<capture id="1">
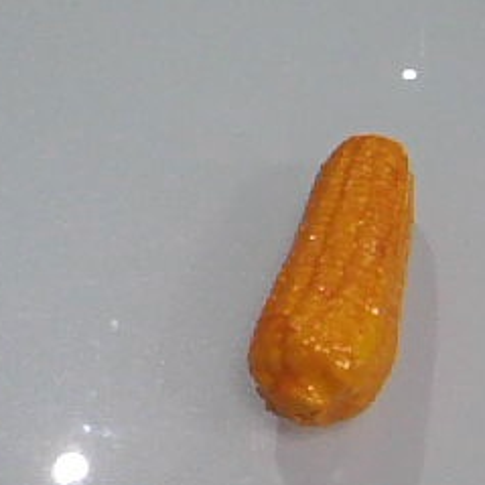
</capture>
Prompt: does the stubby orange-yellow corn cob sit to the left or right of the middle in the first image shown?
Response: Right.

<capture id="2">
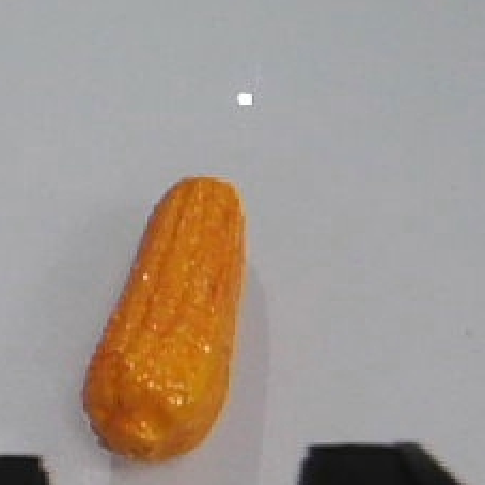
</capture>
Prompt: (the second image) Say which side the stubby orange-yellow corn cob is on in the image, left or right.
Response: Left.

